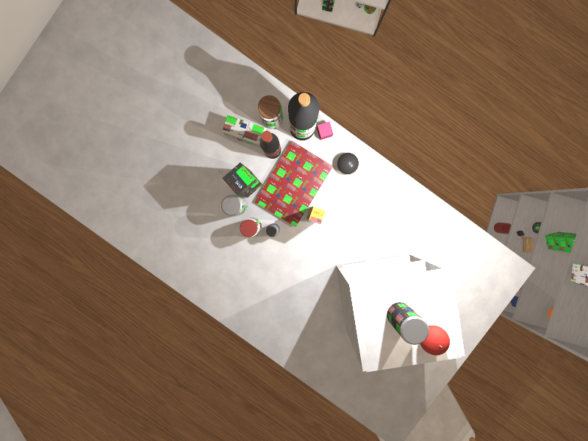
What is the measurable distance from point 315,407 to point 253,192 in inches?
65.75

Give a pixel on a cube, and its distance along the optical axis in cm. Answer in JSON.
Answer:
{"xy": [325, 130], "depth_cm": 112.4}

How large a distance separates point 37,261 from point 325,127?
2.107 meters

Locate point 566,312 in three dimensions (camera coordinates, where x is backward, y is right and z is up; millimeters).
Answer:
(-1447, 1173, -394)

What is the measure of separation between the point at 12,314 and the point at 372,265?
235.8 centimetres

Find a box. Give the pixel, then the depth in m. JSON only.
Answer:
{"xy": [242, 181], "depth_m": 0.966}

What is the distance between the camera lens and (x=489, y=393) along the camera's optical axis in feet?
7.087

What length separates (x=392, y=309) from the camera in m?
0.861

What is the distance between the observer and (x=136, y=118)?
1.172 m

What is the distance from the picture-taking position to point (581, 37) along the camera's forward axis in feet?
6.787

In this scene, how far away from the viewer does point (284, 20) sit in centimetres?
208.2

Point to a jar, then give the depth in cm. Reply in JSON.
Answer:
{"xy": [270, 112], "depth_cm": 102.9}

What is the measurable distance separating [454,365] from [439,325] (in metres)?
0.434

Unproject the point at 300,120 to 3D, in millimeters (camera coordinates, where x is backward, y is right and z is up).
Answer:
(-925, 17, 276)

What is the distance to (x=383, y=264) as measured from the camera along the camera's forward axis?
116.6 cm

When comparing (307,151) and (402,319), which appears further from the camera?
(307,151)

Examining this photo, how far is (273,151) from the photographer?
1043 millimetres

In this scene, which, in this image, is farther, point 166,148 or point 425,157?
point 425,157

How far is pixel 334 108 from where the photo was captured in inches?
82.65

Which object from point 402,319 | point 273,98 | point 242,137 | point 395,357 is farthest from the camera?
point 242,137
